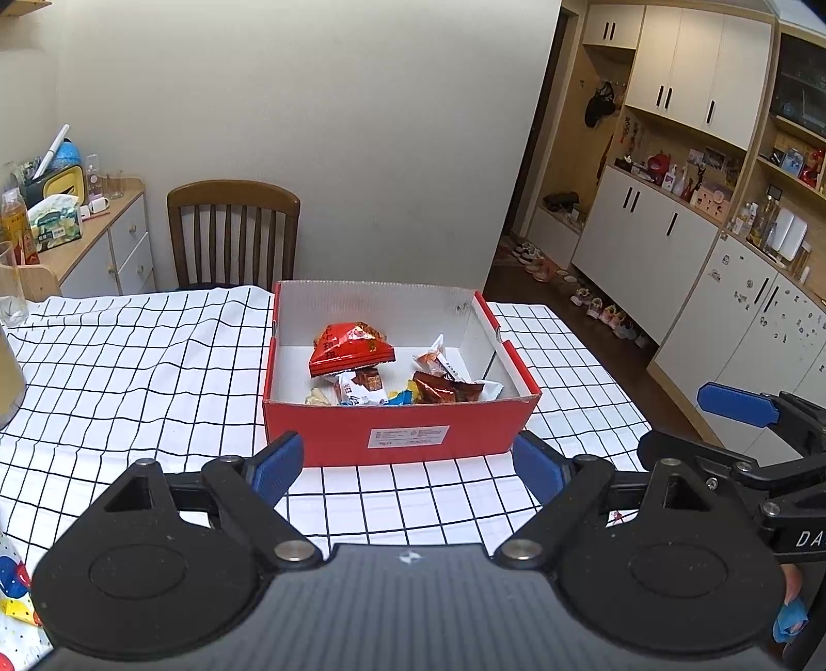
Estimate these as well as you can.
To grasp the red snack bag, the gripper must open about 0.058 meters.
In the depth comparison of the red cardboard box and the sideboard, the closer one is the red cardboard box.
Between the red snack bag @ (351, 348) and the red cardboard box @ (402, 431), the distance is 0.139 meters.
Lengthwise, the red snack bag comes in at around 0.085 meters.
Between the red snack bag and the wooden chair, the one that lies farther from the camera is the wooden chair.
